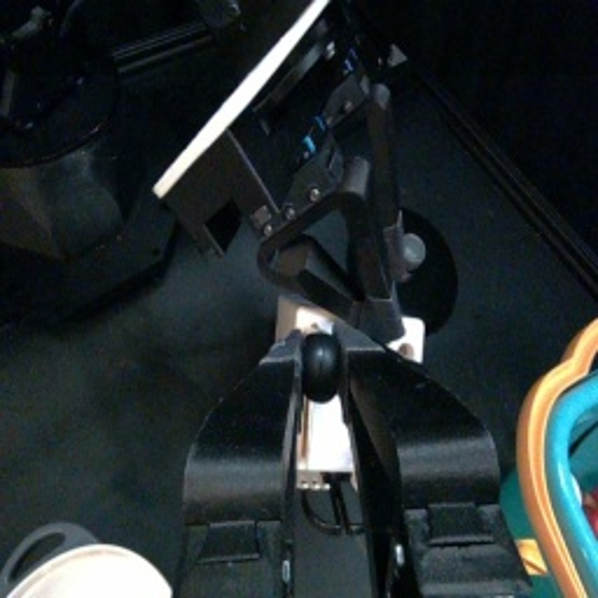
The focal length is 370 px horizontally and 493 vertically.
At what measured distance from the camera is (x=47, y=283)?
33.2cm

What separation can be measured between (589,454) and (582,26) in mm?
287

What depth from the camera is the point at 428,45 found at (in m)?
0.469

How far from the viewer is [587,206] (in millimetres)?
380

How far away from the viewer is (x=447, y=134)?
479 mm

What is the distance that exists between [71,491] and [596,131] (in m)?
0.521

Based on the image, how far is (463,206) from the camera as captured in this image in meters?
0.426

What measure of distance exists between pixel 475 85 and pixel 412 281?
0.221 meters

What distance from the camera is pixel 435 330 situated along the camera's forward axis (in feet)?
1.148

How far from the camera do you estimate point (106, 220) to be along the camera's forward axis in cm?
35.1

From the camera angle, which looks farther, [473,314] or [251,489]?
[473,314]

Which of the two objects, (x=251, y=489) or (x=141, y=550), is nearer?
(x=251, y=489)

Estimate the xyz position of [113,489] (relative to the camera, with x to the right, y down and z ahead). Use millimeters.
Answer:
(-141, 108, 276)

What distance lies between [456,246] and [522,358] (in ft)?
0.353

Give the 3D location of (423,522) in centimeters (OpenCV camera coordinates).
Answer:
(2.4, 3.2, 7.1)

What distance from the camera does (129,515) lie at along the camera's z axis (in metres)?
0.270

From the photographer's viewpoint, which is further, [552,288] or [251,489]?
[552,288]
